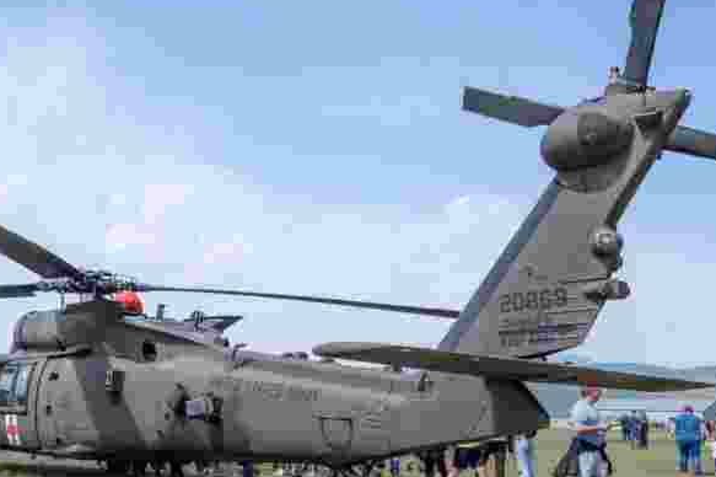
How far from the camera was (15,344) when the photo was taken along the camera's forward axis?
630 inches

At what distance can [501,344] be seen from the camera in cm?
873

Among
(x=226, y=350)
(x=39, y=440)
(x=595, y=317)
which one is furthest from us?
(x=39, y=440)

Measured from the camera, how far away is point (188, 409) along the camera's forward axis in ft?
39.9

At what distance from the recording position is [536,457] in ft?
115

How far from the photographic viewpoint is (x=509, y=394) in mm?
8761

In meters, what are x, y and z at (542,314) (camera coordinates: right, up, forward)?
(1.85, -0.79, 8.50)

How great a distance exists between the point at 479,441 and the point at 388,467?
14.7 metres

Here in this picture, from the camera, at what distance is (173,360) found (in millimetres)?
13032

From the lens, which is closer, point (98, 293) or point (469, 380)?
point (469, 380)

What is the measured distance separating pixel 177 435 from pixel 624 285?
7.42 m

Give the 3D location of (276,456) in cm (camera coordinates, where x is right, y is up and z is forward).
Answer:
(-114, -309, 1127)

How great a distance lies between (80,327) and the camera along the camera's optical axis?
47.3 ft

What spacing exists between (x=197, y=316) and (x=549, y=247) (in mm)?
8130

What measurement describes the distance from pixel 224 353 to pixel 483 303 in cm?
495

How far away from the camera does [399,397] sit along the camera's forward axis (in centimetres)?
979

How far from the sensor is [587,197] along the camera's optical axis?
27.5ft

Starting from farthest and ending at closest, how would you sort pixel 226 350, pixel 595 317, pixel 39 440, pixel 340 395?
pixel 39 440 > pixel 226 350 > pixel 340 395 > pixel 595 317

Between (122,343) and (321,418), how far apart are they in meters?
5.00

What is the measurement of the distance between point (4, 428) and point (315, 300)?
6.99 m

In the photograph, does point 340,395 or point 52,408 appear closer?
point 340,395

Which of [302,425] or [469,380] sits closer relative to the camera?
[469,380]

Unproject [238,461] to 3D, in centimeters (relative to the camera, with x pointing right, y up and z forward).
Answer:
(-180, -339, 1200)
